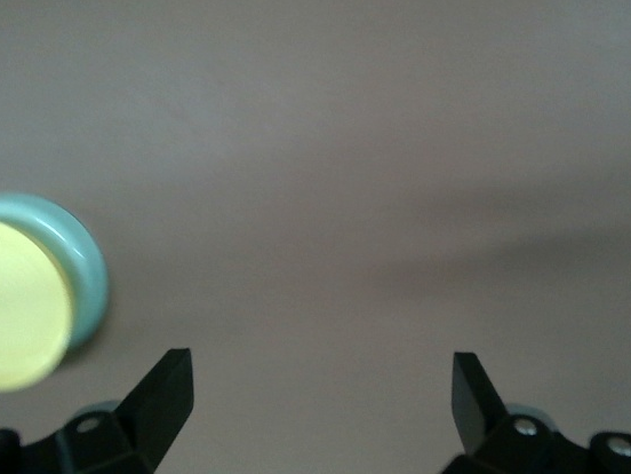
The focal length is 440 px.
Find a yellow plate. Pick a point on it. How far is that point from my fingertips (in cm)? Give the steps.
Where the fingertips would meet: pixel (328, 362), depth ~ 16.4 cm
Yellow plate: pixel (23, 308), depth ~ 41.6 cm
Ahead = object depth - fingertip depth = 41.6 - 16.4 = 25.2 cm
Right of the fingertips ~ -30.7 cm
Down from the fingertips ~ 4.2 cm
Distance = sqrt(ahead**2 + right**2 + down**2) = sqrt(25.2**2 + (-30.7)**2 + 4.2**2) = 39.9 cm
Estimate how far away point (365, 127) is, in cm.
44.1
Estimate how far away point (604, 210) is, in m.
0.441
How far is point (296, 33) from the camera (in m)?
0.434
